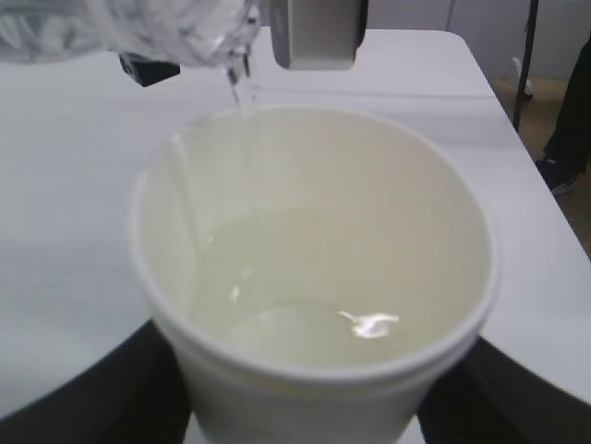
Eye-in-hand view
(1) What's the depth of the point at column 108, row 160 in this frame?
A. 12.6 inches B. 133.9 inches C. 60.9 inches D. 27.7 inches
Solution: A. 12.6 inches
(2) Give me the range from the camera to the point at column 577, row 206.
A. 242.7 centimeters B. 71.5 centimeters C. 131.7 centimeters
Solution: C. 131.7 centimeters
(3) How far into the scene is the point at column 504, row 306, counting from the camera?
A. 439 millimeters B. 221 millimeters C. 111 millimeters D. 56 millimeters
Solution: B. 221 millimeters
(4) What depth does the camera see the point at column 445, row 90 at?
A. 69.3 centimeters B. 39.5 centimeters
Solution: B. 39.5 centimeters
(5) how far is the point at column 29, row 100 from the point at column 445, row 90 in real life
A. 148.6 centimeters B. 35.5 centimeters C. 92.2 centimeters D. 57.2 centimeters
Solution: B. 35.5 centimeters
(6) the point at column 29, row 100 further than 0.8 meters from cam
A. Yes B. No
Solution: B. No
